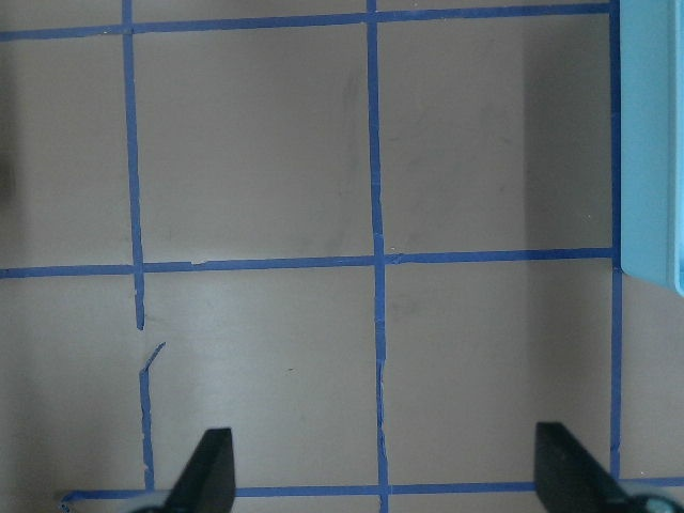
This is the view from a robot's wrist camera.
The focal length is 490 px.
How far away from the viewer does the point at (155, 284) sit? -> Around 0.511 meters.
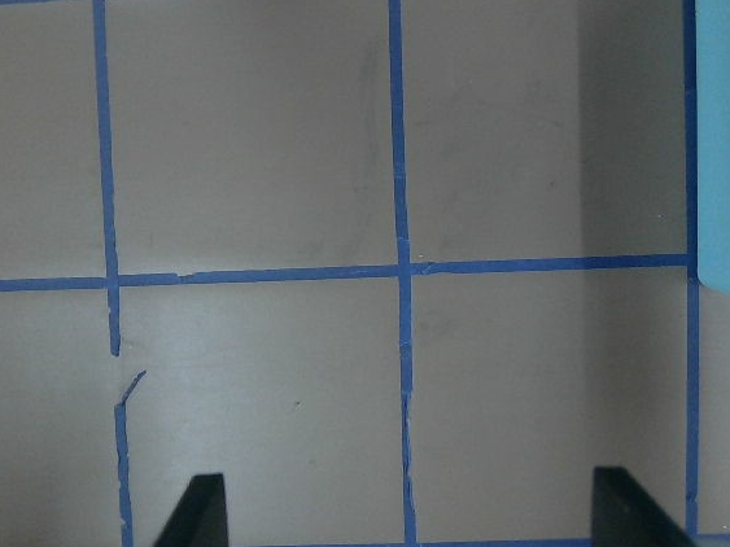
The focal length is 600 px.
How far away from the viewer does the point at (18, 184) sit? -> Around 0.507 meters.
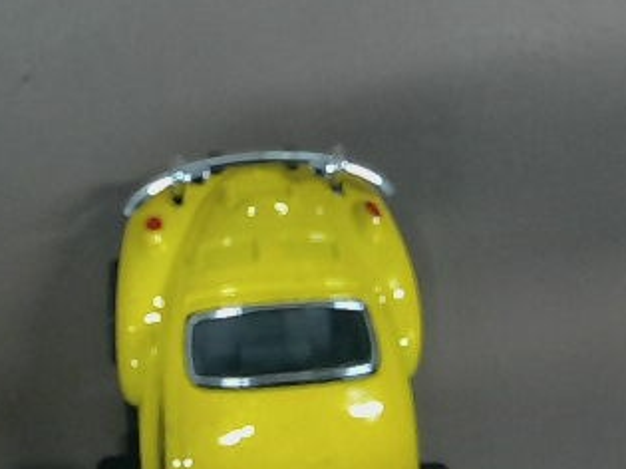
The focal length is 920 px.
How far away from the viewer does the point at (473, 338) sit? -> Around 0.181 meters.
